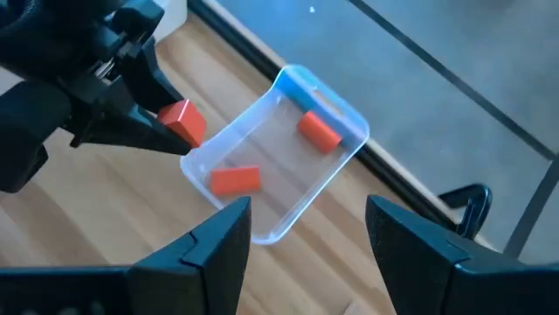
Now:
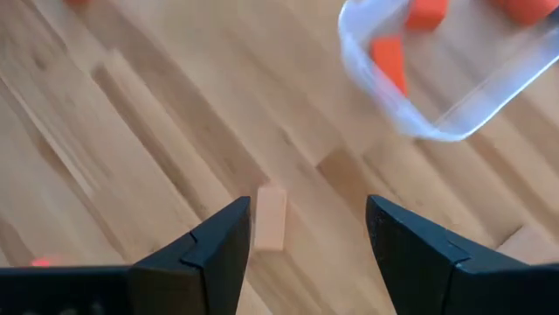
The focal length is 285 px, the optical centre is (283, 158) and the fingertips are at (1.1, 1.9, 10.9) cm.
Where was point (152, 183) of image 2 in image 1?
out of view
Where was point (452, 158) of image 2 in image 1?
[290, 249]
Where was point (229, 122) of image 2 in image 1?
[95, 242]
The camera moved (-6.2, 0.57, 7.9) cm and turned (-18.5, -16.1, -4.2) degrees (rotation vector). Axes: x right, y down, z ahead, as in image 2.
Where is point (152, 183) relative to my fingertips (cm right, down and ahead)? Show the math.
In image 1: out of view, so can't triangulate
Depth: about 31.7 cm
Right of the camera = (x - centre x) * depth / focal length = (152 - 283) * 31.7 / 285 = -14.6 cm
Down from the camera = (y - centre y) * depth / focal length = (183 - 158) * 31.7 / 285 = 2.8 cm
From the fingertips = (right, down, depth) - fingertips = (-14.6, 2.8, 31.7) - (1.1, 1.9, 10.9) = (-15.7, 0.9, 20.8) cm
Between the fingers? no
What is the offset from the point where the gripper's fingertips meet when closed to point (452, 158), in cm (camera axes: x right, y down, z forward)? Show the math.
In image 1: (290, 249)
Lens distortion: small
With the camera's turn undone = (290, 249) rotated by (18.5, 16.1, 4.2) degrees = (368, 159)
Parallax in x = 368 - 452 = -84 px
Pixels from centre = 368 - 283 = 85 px
Depth = (focal length * move right - pixels from centre * move ahead) / parallax = (285 * (-6.2) - 85 * 7.9) / (-84) = (-1767 - 671.5) / (-84) = -2438.5 / (-84) = 29.0 cm
Right of the camera = (x - centre x) * depth / focal length = (452 - 283) * 29.0 / 285 = 17.2 cm
Down from the camera = (y - centre y) * depth / focal length = (158 - 158) * 29.0 / 285 = 0.0 cm
From the fingertips = (right, down, depth) - fingertips = (17.2, 0.0, 29.0) - (1.1, 1.9, 10.9) = (16.1, -1.9, 18.1) cm
Between the fingers? no
